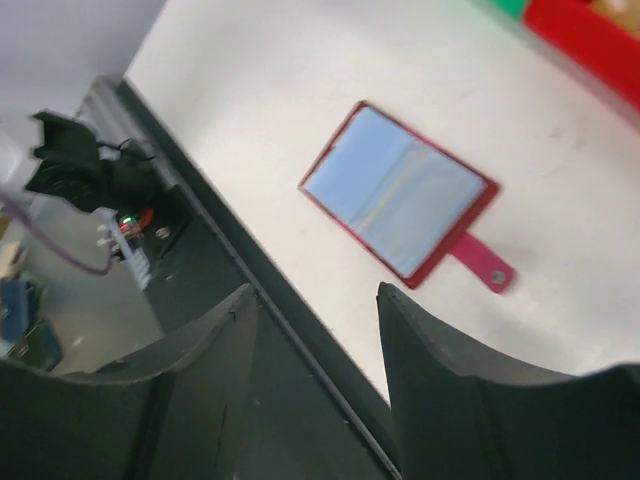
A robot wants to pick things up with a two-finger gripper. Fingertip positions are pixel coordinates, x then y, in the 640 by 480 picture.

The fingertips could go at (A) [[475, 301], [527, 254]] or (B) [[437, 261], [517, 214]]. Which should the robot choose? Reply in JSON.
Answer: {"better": "A", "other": "misses"}

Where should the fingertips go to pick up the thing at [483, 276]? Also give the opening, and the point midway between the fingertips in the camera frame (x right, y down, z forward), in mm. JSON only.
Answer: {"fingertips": [[475, 296], [518, 252]], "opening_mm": 42, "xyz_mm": [123, 21, 272]}

